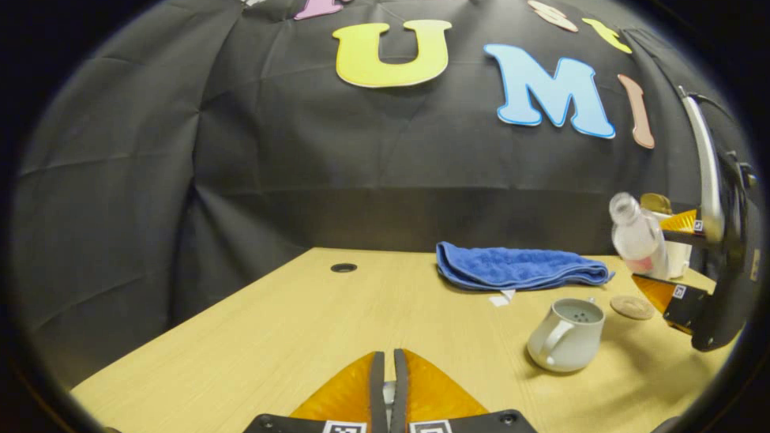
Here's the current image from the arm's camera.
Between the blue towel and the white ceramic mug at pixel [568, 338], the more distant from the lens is the blue towel.
